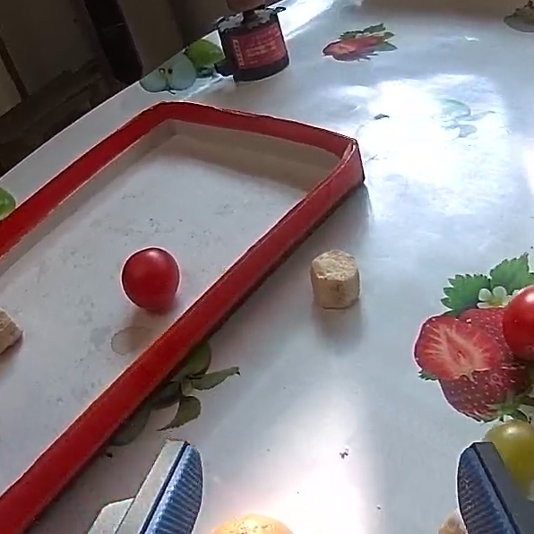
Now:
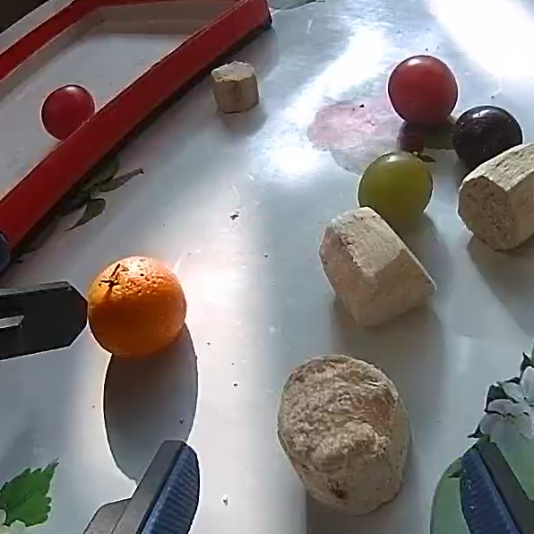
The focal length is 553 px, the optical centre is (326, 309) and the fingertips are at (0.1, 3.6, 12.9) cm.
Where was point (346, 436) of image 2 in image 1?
out of view
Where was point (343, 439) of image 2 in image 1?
out of view
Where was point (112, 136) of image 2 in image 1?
[204, 324]
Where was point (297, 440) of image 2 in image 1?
out of view
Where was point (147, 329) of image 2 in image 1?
out of view
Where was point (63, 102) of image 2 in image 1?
[145, 268]
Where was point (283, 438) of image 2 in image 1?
out of view
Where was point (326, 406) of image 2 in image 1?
out of view
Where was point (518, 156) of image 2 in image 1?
out of view
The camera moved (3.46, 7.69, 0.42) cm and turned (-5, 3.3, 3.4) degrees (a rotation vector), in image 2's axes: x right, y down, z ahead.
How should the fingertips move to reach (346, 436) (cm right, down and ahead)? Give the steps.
In image 1: out of view, so can't triangulate
Depth ~ 12.9 cm
Right of the camera = (x - centre x) * depth / focal length = (346 - 326) * 12.9 / 553 = 0.5 cm
Down from the camera = (y - centre y) * depth / focal length = (436 - 309) * 12.9 / 553 = 3.0 cm
Offset = (right, down, depth) - fingertips = (0.5, 3.0, 12.9) - (0.1, 3.6, 12.9) = (0.4, -0.6, 0.0) cm
Would the fingertips close on that exact spot? yes
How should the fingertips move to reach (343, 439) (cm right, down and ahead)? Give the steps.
In image 1: out of view, so can't triangulate
Depth ~ 12.8 cm
Right of the camera = (x - centre x) * depth / focal length = (343 - 326) * 12.8 / 553 = 0.4 cm
Down from the camera = (y - centre y) * depth / focal length = (439 - 309) * 12.8 / 553 = 3.0 cm
Offset = (right, down, depth) - fingertips = (0.4, 3.0, 12.8) - (0.1, 3.6, 12.9) = (0.3, -0.6, -0.1) cm
Would the fingertips close on that exact spot? yes
